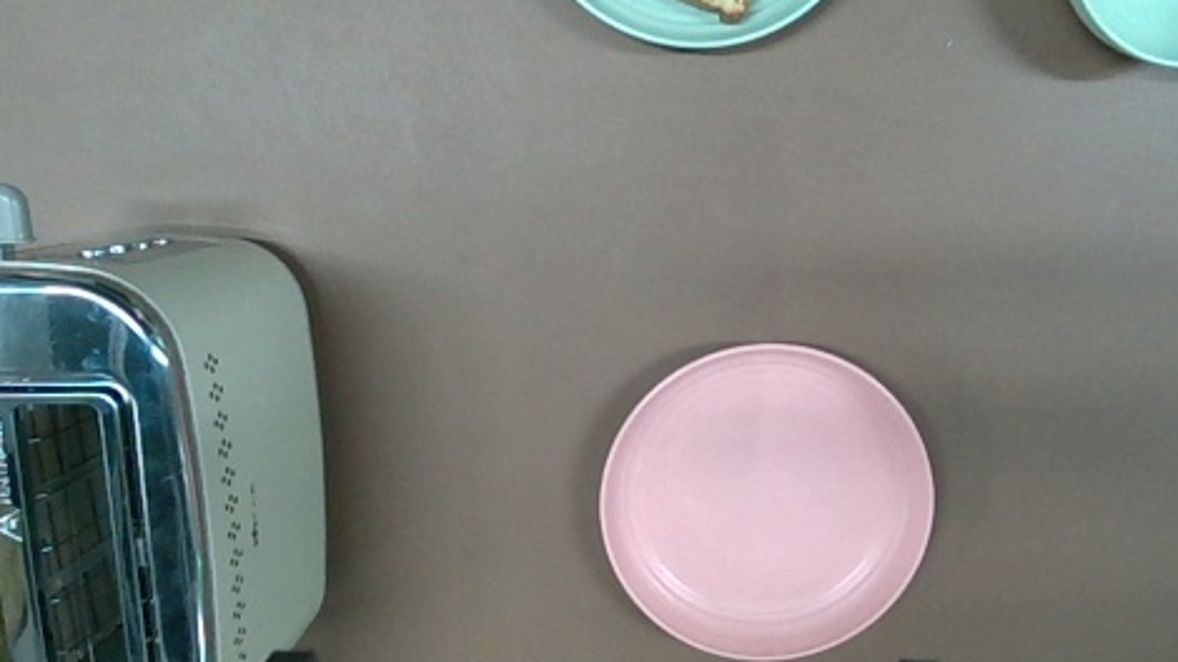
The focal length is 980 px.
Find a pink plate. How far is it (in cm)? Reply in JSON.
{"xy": [768, 477], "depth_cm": 59.9}
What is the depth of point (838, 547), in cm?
60.5
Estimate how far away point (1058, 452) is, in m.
0.602
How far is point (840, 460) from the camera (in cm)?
59.6
